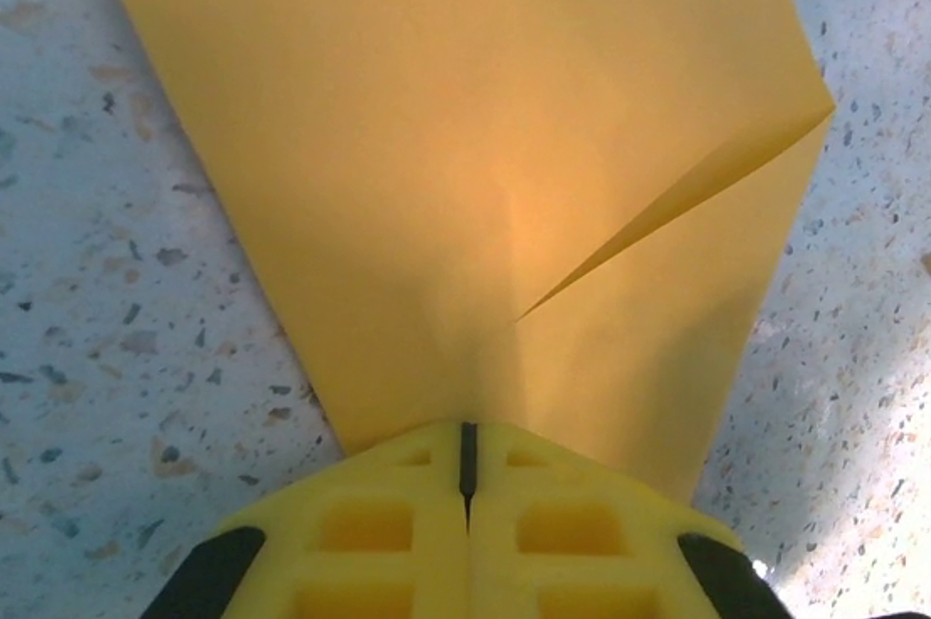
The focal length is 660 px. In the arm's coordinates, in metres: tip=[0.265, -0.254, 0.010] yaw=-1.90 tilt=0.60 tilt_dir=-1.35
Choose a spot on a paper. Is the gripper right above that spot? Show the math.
Paper: at (485, 68)
Spot straight below the gripper: (463, 451)
Error right in the image: about 0.002 m
Error up in the image: about 0.055 m
Image right, in the arm's axes = (cos(yaw), sin(yaw)) = (cos(-1.90), sin(-1.90)) = (-0.323, -0.946)
Image up, in the arm's axes = (-sin(yaw), cos(yaw)) = (0.946, -0.323)
Move = error right * image right + error up * image up = 0.002 * (-0.323, -0.946) + 0.055 * (0.946, -0.323) = (0.051, -0.020) m
New position = tip + move = (0.265, -0.254) + (0.051, -0.020) = (0.316, -0.274) m
Length of the move = sqrt(0.051^2 + (-0.020)^2) = 0.055 m
Lined up (within 0.02 m)? 0.055 >= 0.02, so no
